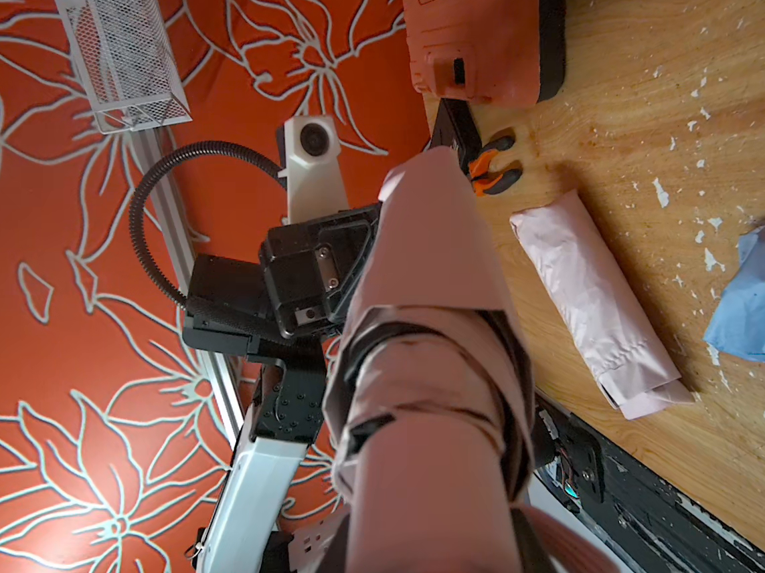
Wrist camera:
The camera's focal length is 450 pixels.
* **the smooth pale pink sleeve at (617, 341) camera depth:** 339mm
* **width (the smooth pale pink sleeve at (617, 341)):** 56mm
